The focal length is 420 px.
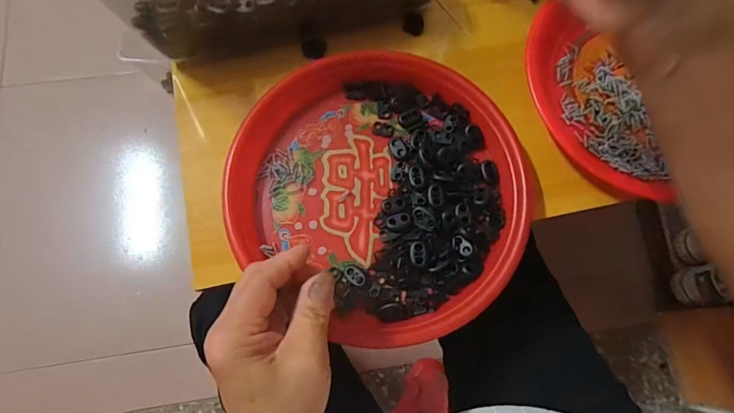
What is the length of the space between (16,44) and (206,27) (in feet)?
3.311

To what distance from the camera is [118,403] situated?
1.002 meters

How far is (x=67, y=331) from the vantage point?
960mm

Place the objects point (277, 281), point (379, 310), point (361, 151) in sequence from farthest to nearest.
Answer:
1. point (361, 151)
2. point (379, 310)
3. point (277, 281)

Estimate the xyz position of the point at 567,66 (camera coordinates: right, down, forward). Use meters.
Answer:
(0.188, -0.131, 0.391)

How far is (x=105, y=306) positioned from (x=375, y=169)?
98.9cm

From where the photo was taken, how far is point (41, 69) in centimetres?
103.4

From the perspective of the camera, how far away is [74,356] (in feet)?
3.165

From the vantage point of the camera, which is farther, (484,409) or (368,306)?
(484,409)

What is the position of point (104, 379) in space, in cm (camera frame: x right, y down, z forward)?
(-63.0, 41.5, 100.3)

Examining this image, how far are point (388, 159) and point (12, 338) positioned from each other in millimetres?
956

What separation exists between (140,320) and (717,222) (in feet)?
3.946

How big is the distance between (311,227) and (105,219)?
3.291 ft

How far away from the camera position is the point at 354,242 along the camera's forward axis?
342mm

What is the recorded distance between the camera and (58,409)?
92.3 centimetres

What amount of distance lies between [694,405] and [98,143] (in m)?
1.452

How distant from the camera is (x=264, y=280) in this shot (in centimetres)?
23.2

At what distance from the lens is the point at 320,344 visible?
9.09 inches

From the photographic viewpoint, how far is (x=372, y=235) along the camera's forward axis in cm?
34.4

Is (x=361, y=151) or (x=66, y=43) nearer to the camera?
(x=361, y=151)

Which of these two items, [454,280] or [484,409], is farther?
[484,409]

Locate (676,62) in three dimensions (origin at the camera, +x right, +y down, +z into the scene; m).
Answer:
(0.154, -0.072, 0.209)

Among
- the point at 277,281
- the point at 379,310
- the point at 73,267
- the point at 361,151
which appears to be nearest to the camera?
the point at 277,281
